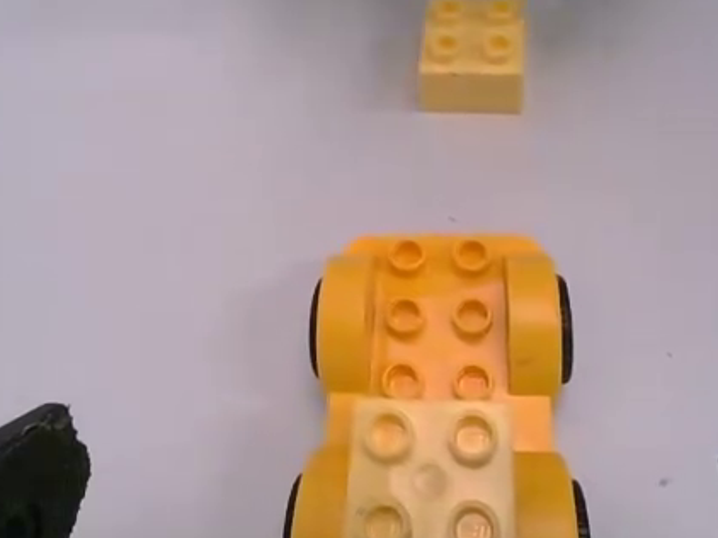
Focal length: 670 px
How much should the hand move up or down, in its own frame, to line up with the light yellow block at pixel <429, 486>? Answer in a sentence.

The up/down move of the end effector in its own frame that lines it up with the light yellow block at pixel <429, 486> is 1.1 inches down.

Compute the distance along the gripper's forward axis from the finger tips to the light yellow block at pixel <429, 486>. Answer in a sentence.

Only counting the approach direction, the light yellow block at pixel <429, 486> is forward of the fingertip plane by 0.7 inches.

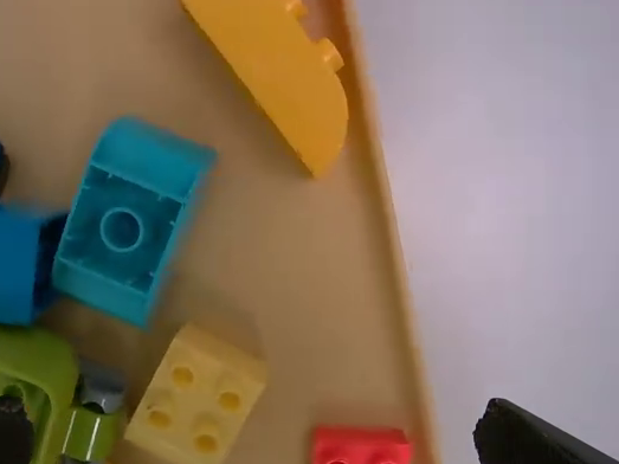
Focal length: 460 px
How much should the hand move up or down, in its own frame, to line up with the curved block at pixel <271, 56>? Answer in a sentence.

The up/down move of the end effector in its own frame that lines it up with the curved block at pixel <271, 56> is 2.6 inches up.

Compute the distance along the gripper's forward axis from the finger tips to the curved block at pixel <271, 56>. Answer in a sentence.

Only counting the approach direction, the curved block at pixel <271, 56> is forward of the fingertip plane by 2.2 inches.

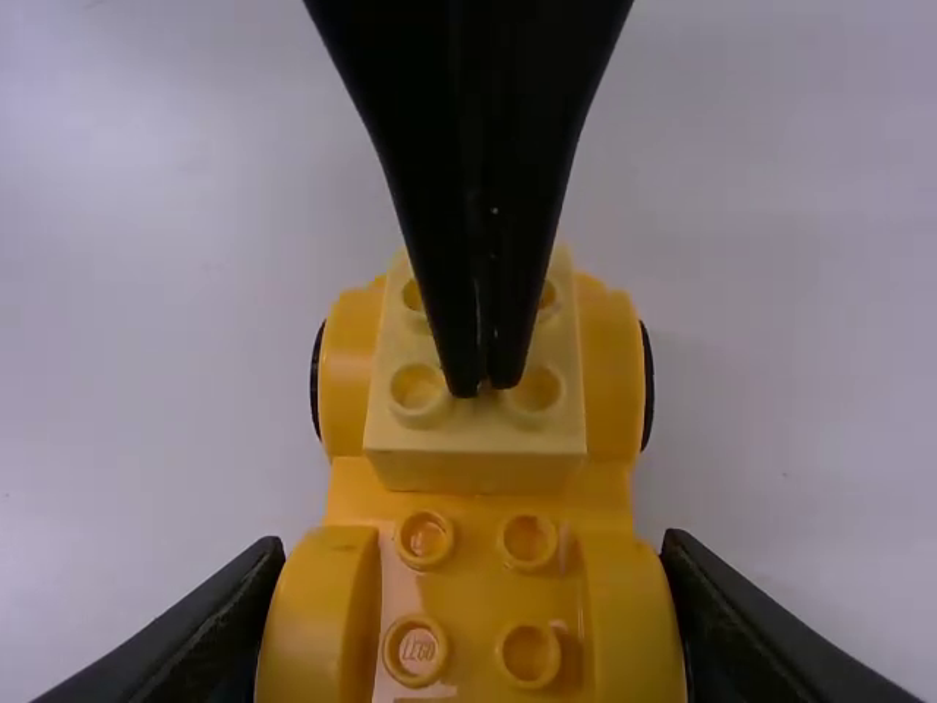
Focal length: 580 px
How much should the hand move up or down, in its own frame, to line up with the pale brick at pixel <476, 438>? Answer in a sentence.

The up/down move of the end effector in its own frame that lines it up with the pale brick at pixel <476, 438> is 1.0 inches up.

